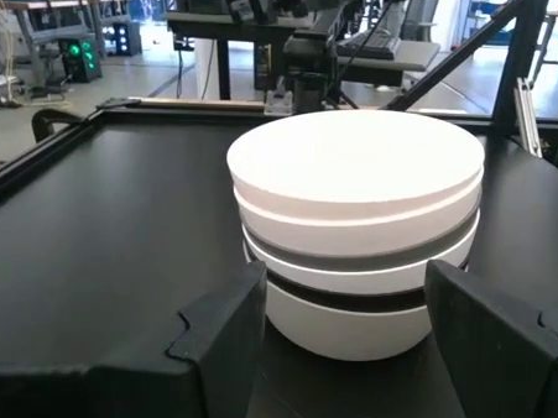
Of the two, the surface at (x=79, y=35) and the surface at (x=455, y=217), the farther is the surface at (x=79, y=35).
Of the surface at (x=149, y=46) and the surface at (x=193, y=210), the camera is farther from the surface at (x=149, y=46).
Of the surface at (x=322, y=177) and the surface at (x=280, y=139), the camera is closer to the surface at (x=322, y=177).
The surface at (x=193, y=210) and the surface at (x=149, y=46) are 642 centimeters apart.
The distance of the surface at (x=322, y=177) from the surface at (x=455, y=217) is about 7 centimeters.
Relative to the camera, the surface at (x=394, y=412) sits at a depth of 23 centimeters.
